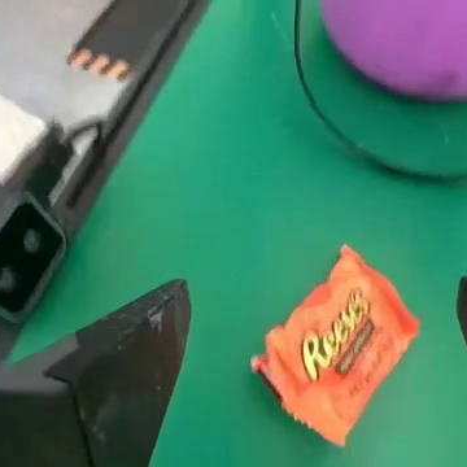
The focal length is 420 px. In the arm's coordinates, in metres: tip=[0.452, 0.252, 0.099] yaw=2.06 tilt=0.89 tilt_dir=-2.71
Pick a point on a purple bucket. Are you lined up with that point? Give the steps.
Purple bucket: pixel (443, 49)
Where the gripper would land if lowered straight down: (294, 365)
Offset right in the picture ~ 0.077 m
Offset up in the picture ~ 0.155 m
Picture right, in the arm's axes = (cos(yaw), sin(yaw)) = (cos(2.06), sin(2.06)) = (-0.470, 0.883)
Picture up, in the arm's axes = (-sin(yaw), cos(yaw)) = (-0.883, -0.470)
Move = offset right * picture right + offset up * picture up = 0.077 * (-0.470, 0.883) + 0.155 * (-0.883, -0.470) = (-0.173, -0.005) m
Target = tip + move = (0.452, 0.252) + (-0.173, -0.005) = (0.279, 0.247) m
Distance to move = sqrt((-0.173)**2 + (-0.005)**2) = 0.173 m
Lined up (within 0.02 m)? 0.173 >= 0.02, so no
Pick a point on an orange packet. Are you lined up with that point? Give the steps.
Orange packet: pixel (339, 344)
Where the gripper would land if lowered straight down: (294, 365)
Offset right in the picture ~ 0.019 m
Offset up in the picture ~ 0.009 m
Picture right, in the arm's axes = (cos(yaw), sin(yaw)) = (cos(2.06), sin(2.06)) = (-0.470, 0.883)
Picture up, in the arm's axes = (-sin(yaw), cos(yaw)) = (-0.883, -0.470)
Move = offset right * picture right + offset up * picture up = 0.019 * (-0.470, 0.883) + 0.009 * (-0.883, -0.470) = (-0.017, 0.013) m
Target = tip + move = (0.452, 0.252) + (-0.017, 0.013) = (0.435, 0.265) m
Distance to move = sqrt((-0.017)**2 + 0.013**2) = 0.021 m
Lined up (within 0.02 m)? 0.021 >= 0.02, so no
